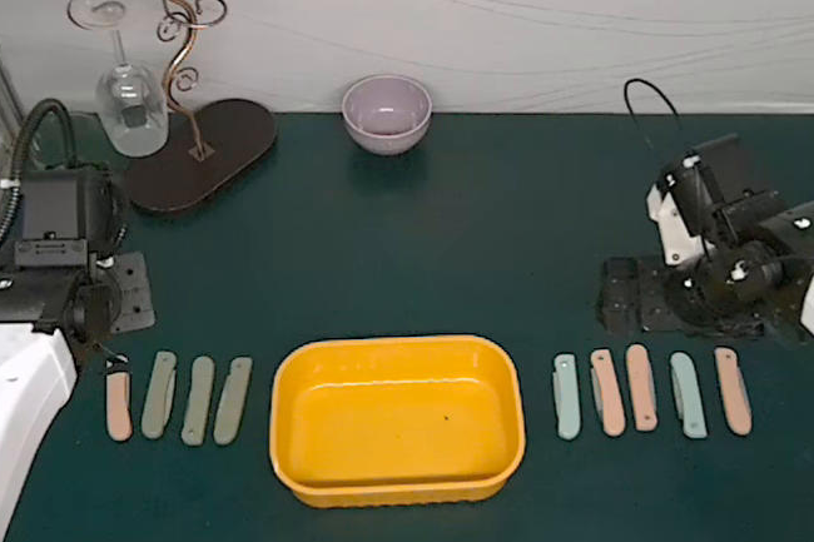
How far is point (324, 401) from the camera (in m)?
0.969
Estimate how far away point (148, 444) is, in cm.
93.8
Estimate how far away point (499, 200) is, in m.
1.245
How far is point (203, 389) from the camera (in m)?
0.981
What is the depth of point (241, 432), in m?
0.947
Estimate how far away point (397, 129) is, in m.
1.173
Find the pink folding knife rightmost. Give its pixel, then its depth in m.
(644, 396), 0.973 m
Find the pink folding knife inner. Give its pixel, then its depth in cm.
(610, 397), 96.9 cm
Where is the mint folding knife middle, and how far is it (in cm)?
(690, 408), 96.5 cm
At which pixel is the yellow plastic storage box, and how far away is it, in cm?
(358, 421), 96.0 cm
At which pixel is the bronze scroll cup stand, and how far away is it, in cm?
(216, 150), 118.1 cm
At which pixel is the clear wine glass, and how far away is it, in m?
(135, 115), 0.946 m
